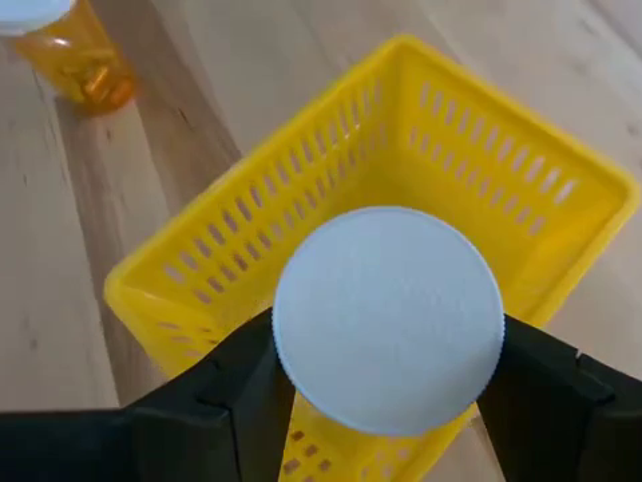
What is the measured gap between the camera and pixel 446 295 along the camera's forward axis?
0.263 feet

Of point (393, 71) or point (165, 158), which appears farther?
point (165, 158)

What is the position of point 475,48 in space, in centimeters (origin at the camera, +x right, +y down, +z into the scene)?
(8.9, -11.0, 24.3)

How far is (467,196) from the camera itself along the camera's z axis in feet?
0.655

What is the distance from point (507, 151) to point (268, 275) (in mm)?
115

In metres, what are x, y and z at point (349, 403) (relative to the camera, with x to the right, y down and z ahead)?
(0.005, 0.029, 0.077)

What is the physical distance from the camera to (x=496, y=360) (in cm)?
8.0

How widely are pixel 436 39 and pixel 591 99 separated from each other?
91mm

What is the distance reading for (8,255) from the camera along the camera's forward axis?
0.222 meters

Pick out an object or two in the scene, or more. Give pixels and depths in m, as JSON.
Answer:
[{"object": "white cap", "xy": [389, 322], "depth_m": 0.079}]

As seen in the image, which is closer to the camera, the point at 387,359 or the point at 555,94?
the point at 387,359

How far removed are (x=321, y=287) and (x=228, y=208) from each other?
89mm

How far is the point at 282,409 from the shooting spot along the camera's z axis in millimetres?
88

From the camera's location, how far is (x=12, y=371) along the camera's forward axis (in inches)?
7.82

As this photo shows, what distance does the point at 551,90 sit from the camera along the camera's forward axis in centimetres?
22.7

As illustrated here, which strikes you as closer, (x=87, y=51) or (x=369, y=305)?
(x=369, y=305)

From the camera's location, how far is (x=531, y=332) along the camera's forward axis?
8.3 cm

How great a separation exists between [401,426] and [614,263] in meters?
0.164
